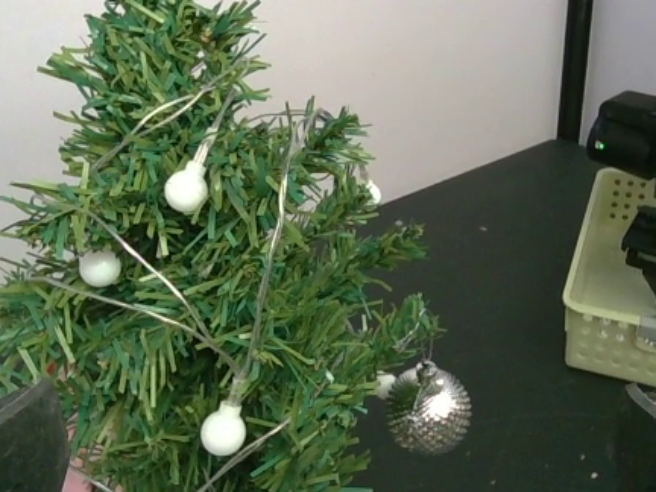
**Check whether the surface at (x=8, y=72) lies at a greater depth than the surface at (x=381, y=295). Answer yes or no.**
no

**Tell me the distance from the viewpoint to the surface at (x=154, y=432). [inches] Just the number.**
8.7

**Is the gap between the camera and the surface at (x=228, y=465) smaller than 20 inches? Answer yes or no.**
yes

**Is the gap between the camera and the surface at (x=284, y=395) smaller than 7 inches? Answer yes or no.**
no

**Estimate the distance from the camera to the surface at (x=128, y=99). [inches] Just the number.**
9.0

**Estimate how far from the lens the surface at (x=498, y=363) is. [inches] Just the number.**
23.2

